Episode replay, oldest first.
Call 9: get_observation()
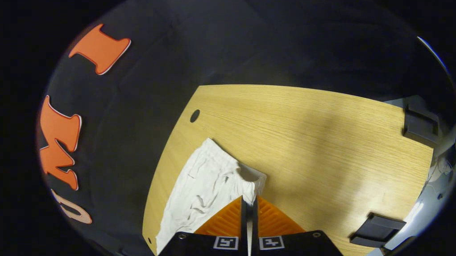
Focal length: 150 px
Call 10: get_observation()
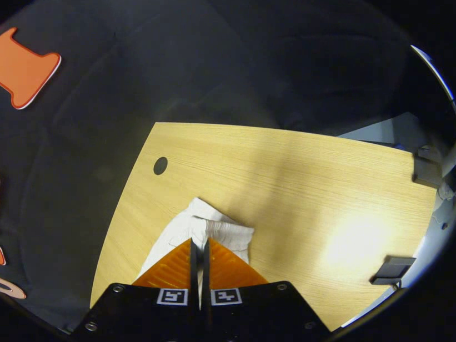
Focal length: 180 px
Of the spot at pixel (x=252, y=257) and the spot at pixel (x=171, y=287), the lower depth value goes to the spot at pixel (x=171, y=287).
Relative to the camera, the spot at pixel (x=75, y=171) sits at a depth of 0.320 m.
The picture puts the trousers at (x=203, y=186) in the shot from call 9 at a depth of 0.302 m.
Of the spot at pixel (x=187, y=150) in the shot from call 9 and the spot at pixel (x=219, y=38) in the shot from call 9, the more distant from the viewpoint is the spot at pixel (x=219, y=38) in the shot from call 9.
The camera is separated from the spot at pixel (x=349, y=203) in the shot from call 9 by 0.112 m.
